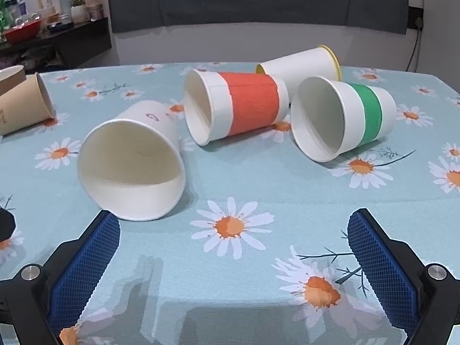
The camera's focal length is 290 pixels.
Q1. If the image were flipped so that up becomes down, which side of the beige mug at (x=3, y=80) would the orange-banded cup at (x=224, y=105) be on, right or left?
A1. Right

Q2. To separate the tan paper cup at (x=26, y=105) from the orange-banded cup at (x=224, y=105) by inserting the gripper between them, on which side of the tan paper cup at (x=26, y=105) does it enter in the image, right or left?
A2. Right

